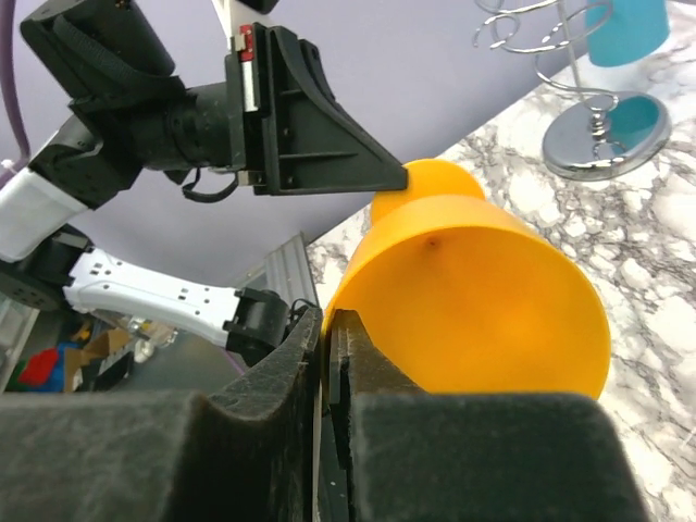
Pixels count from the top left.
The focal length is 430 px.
What's the distance from my viewpoint to the point at (630, 163)?
Answer: About 20.2 inches
What's the distance from my viewpoint to the point at (327, 187)?
Answer: About 10.7 inches
What's the distance from my viewpoint to the point at (281, 268)?
Answer: About 32.1 inches
What's the distance from my viewpoint to the point at (178, 95)?
Answer: About 11.2 inches
What's the distance from my viewpoint to the point at (619, 174)?
Answer: About 20.5 inches
What's the distance from my viewpoint to the point at (599, 100)?
Answer: About 22.4 inches
what is distance of the point at (42, 363) to the camera
Answer: About 86.0 inches
